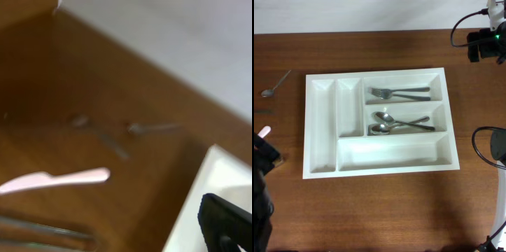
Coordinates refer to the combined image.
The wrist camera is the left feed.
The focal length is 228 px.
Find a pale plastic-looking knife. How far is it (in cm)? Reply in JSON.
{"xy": [55, 180], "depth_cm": 36.6}
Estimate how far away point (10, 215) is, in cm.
32.3
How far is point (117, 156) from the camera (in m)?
0.414
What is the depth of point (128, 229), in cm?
34.1
